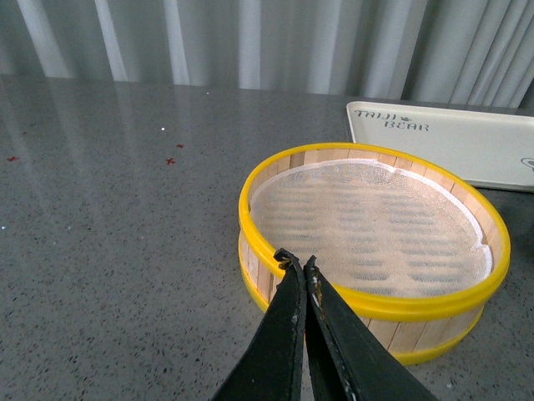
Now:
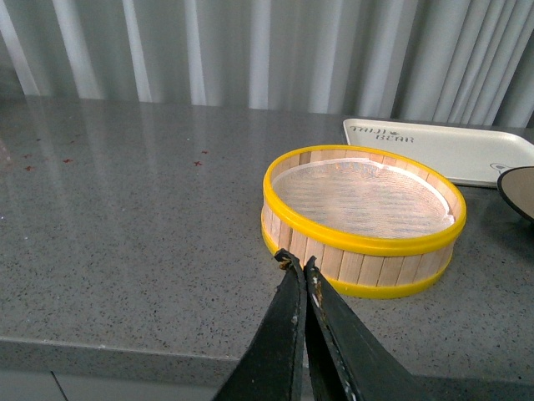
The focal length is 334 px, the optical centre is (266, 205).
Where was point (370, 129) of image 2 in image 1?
[377, 114]
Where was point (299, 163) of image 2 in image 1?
[290, 166]
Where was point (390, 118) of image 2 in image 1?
[400, 99]
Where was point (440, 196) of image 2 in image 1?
[469, 215]
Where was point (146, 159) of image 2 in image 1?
[109, 155]
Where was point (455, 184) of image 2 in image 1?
[480, 186]
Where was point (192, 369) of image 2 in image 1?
out of view
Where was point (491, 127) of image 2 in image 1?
[517, 110]
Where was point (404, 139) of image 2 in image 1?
[417, 127]
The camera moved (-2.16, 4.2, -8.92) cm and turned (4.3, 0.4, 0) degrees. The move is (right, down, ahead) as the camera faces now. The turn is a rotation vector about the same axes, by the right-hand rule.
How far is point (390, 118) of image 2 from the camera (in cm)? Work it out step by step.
Same point in image 1: (400, 99)
Lens distortion: small
Without the rotation = (400, 99) rotated by (-4.3, -0.4, 0) degrees = (395, 126)
Disparity in y = 126 - 118 = 8 px, too small to triangulate
Estimated depth: about 81.8 cm
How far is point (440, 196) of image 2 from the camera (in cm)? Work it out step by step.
Same point in image 1: (469, 215)
Lens distortion: small
Without the rotation = (469, 215) rotated by (-4.3, -0.4, 0) degrees = (467, 240)
Disparity in y = 240 - 196 = 44 px
Pixels from centre = 240 - 205 = 35 px
Depth = (focal length * move down - pixels from centre * move ahead) / disparity = (334 * 4.2 - 35 * (-8.92)) / 44 = (1402.8 - (-312.2)) / 44 = 1715 / 44 = 39.0 cm
